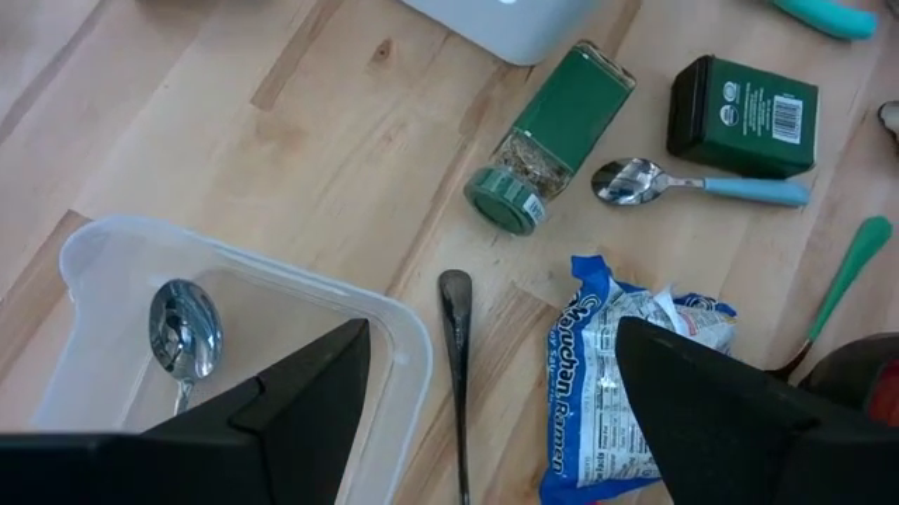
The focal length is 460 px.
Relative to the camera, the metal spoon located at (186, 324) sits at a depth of 20.7 centimetres.
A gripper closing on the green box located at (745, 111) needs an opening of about 6.3 centimetres.
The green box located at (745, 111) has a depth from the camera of 27.5 centimetres.
